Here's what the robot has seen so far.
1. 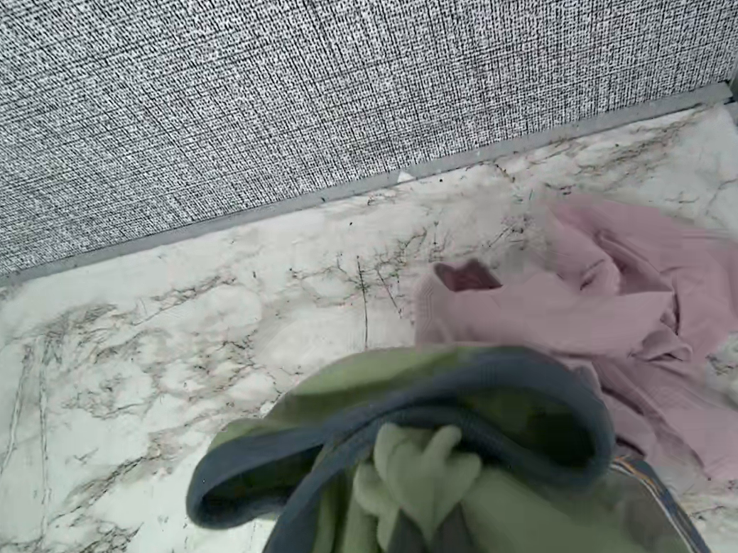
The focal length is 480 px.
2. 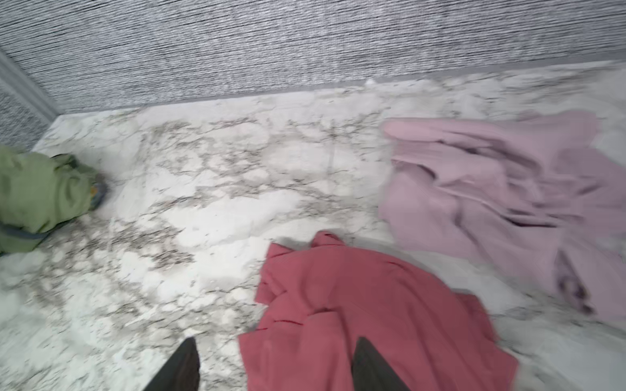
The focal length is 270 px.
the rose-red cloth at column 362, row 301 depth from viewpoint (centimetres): 25.2
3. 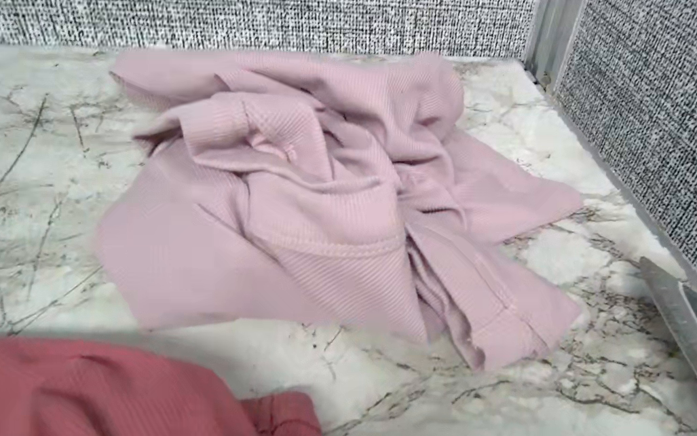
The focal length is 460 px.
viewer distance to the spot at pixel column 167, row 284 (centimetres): 21.3
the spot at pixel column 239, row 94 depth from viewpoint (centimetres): 22.2
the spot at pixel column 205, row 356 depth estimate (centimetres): 21.1
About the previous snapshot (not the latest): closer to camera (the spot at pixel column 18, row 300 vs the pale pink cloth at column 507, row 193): pale pink cloth at column 507, row 193
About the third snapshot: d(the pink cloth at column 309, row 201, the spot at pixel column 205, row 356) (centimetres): 8.4
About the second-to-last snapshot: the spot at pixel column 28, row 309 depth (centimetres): 34.1
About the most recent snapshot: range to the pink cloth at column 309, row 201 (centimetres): 17.8
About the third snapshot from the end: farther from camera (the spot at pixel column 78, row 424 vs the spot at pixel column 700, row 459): spot at pixel column 78, row 424
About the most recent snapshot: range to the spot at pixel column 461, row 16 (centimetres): 46.6
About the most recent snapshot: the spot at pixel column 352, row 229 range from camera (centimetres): 17.4
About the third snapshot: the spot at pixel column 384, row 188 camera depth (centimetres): 17.1
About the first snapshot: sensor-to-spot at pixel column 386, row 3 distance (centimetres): 40.3
